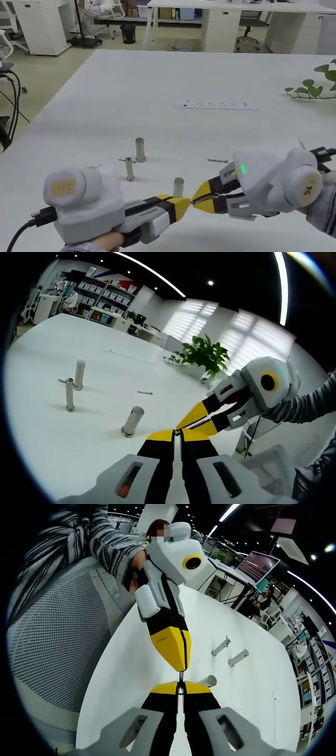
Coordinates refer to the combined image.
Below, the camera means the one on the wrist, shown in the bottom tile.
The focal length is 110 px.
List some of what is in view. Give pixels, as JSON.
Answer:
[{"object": "mesh chair", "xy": [58, 646]}]

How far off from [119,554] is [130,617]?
0.17 meters

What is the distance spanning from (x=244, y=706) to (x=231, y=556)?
5.40m

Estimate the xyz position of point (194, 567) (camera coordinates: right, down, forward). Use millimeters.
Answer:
(26, -89, 133)

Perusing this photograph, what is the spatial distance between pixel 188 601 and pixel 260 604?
2097mm

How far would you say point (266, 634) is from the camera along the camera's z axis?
54.4cm

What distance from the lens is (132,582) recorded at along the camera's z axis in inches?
5.70

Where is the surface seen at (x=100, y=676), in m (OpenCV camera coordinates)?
(-0.133, 0.079, 0.153)

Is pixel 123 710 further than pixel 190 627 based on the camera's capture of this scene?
No

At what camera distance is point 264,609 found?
66.01 inches

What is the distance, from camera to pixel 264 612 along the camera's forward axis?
1.72m

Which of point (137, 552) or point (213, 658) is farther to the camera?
point (213, 658)

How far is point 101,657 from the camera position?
17.8 cm

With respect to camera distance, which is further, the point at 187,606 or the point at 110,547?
the point at 187,606

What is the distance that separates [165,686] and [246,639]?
434mm

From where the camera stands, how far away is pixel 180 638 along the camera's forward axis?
4.37 inches

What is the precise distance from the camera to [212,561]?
0.49 meters

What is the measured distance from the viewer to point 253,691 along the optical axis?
0.789ft
